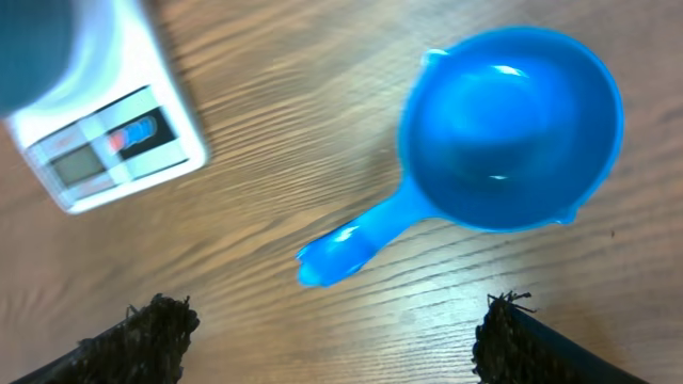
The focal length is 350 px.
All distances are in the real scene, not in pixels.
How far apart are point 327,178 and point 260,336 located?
150mm

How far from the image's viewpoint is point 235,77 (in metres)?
0.231

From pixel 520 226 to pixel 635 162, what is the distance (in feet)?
0.270

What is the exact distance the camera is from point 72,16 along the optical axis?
194 millimetres

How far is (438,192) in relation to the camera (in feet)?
0.565

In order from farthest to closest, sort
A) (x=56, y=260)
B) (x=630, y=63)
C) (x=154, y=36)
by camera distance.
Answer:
(x=56, y=260) → (x=154, y=36) → (x=630, y=63)

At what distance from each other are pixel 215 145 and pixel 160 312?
185 millimetres

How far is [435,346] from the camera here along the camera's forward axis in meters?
0.241

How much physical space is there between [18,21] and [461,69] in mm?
215

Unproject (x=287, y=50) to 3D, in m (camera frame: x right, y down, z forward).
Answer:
(-0.032, -0.088, 0.216)

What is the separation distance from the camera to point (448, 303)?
0.753 ft

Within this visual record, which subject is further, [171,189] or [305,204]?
[171,189]

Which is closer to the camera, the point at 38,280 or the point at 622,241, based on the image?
the point at 622,241

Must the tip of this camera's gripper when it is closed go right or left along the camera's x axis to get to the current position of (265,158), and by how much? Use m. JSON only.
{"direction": "left", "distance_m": 0.051}

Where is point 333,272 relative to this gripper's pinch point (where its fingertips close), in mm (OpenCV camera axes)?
(-3, 11, 98)

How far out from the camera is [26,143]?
276 millimetres

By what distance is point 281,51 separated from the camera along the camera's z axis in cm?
21.7

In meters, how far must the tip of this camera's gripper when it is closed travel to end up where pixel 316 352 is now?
0.201

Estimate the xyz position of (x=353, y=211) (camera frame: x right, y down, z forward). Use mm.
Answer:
(10, 14, 232)

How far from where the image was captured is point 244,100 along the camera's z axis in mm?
233

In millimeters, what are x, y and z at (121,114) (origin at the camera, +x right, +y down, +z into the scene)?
(-152, -53, 241)

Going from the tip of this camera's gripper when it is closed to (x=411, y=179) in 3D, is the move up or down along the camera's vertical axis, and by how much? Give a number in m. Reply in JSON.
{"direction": "up", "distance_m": 0.040}

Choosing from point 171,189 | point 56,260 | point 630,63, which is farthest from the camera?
point 56,260

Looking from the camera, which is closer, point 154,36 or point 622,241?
point 622,241

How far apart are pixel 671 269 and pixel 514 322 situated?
17.6 cm

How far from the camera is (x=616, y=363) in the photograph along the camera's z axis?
20.8cm

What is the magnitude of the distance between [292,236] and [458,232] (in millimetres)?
113
